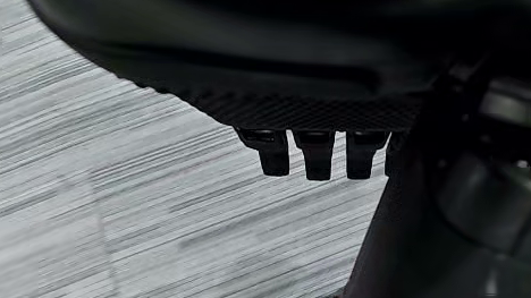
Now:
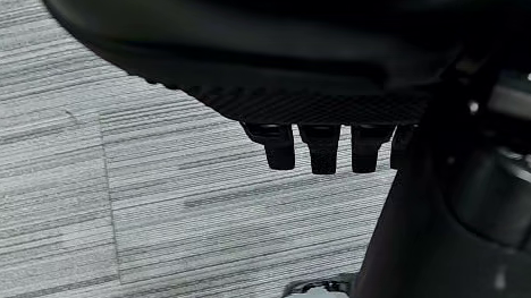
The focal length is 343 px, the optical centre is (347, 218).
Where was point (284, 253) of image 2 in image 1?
[281, 277]
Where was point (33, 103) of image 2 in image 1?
[26, 173]
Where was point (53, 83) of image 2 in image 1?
[43, 151]
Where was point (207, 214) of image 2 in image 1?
[201, 251]
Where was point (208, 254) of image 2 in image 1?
[207, 290]
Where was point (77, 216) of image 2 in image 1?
[78, 274]
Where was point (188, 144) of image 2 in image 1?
[176, 187]
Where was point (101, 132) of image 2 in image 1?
[93, 189]
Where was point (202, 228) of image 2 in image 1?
[198, 265]
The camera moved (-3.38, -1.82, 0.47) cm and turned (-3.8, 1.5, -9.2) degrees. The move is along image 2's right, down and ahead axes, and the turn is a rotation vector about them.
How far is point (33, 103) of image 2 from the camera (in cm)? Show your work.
In image 1: (26, 173)
Lens distortion: small
With the camera's turn undone = (26, 173) rotated by (3.8, -1.5, 9.2) degrees = (17, 94)
Parallax in x = 17 - 33 = -16 px
Pixels from centre = 17 - 347 = -330 px
Depth = (focal length * move right - pixels from centre * move ahead) / parallax = (343 * (-3.38) - (-330) * 0.47) / (-16) = (-1159.34 - (-155.1)) / (-16) = -1004.24 / (-16) = 62.8 cm
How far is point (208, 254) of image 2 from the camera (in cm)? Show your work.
In image 1: (207, 290)
Lens distortion: small
With the camera's turn undone = (207, 290) rotated by (3.8, -1.5, 9.2) degrees = (190, 243)
Parallax in x = 190 - 208 = -18 px
Pixels from centre = 190 - 347 = -157 px
Depth = (focal length * move right - pixels from centre * move ahead) / parallax = (343 * (-3.38) - (-157) * 0.47) / (-18) = (-1159.34 - (-73.79)) / (-18) = -1085.55 / (-18) = 60.3 cm
